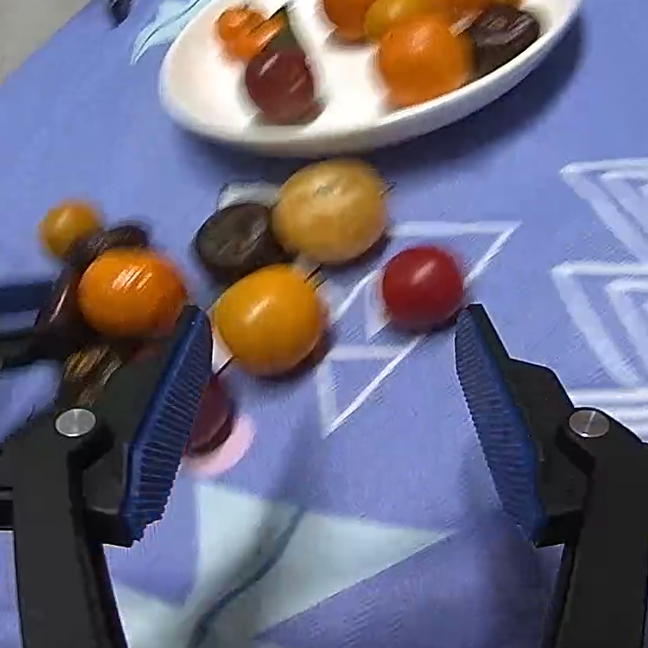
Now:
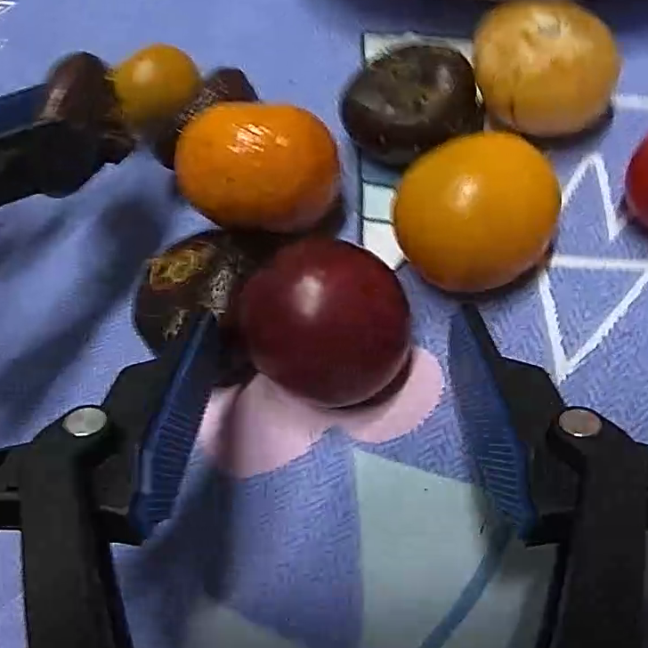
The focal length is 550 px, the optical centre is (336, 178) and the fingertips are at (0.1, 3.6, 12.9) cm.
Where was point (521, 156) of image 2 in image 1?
[295, 283]
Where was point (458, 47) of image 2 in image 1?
[271, 203]
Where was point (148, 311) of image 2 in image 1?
[65, 395]
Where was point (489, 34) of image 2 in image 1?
[286, 194]
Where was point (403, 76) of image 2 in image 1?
[227, 230]
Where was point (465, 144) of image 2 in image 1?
[257, 276]
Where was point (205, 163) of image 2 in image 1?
[96, 294]
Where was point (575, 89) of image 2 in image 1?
[337, 234]
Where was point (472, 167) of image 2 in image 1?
[259, 293]
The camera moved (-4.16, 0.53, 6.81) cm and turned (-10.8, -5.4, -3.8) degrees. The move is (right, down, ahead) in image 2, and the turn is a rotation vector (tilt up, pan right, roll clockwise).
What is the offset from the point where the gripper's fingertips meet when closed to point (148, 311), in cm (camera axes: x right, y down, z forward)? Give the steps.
In image 1: (65, 395)
Lens distortion: too large to triangulate
Depth by eye ~ 13.8 cm
Right of the camera ~ -5.0 cm
Down from the camera ~ 3.6 cm
From the fingertips = (right, down, depth) - fingertips = (-5.0, 3.6, 13.8) - (0.1, 3.6, 12.9) = (-5.1, 0.0, 0.9) cm
Is that point where the fingertips would close? no
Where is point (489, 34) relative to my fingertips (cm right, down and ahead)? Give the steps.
In image 1: (286, 194)
Lens distortion: small
Corrected for the turn = (286, 194) rotated by (10.8, 5.4, 3.8) degrees = (340, 88)
Parallax in x = 340 - 489 = -149 px
Pixels from centre = 340 - 336 = 4 px
Depth = (focal length * move right - pixels from centre * move ahead) / parallax = (550 * (-4.16) - 4 * 6.81) / (-149) = (-2288 - 27.24) / (-149) = -2315.24 / (-149) = 15.5 cm
Right of the camera ~ 4.6 cm
Down from the camera ~ -4.3 cm
From the fingertips = (right, down, depth) - fingertips = (4.6, -4.3, 15.5) - (0.1, 3.6, 12.9) = (4.5, -7.9, 2.6) cm
Is that point where the fingertips would close? no
